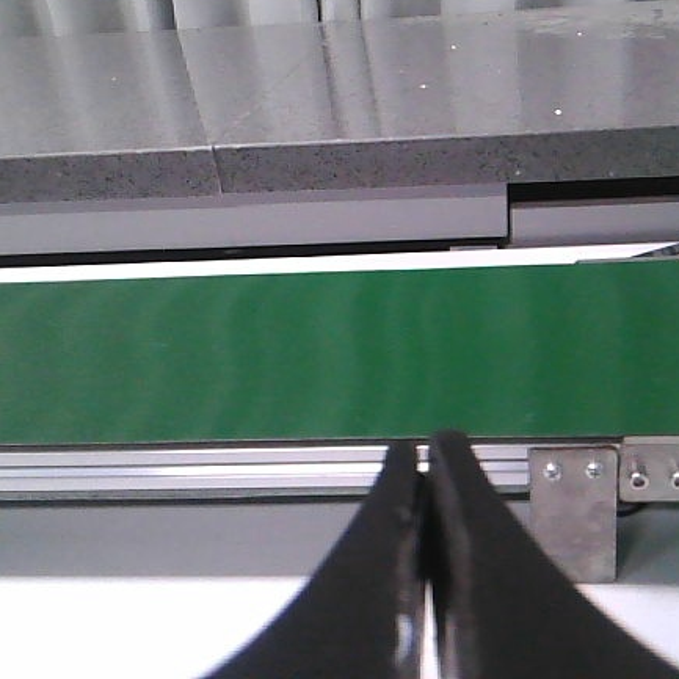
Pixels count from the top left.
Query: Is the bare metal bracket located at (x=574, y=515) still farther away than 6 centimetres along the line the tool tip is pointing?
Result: Yes.
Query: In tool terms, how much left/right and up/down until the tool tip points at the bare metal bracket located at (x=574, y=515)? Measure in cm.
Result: right: 5.7 and down: 12.2
